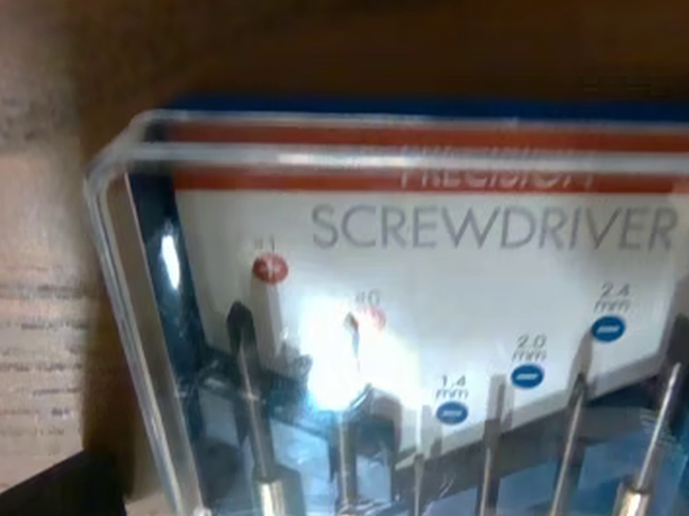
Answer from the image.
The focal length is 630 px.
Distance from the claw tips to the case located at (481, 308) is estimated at 3.7 centimetres.
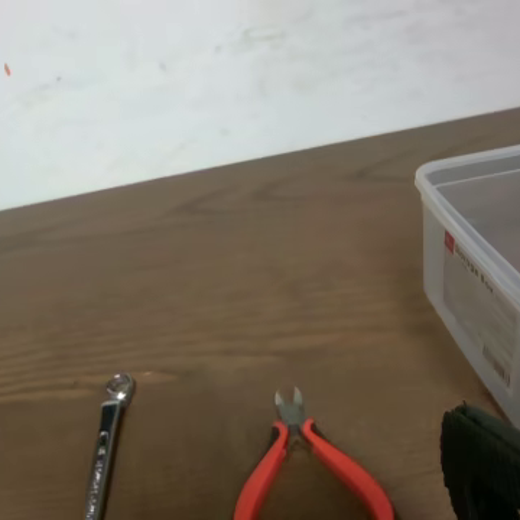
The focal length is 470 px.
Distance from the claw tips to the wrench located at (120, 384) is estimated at 24.8 centimetres.
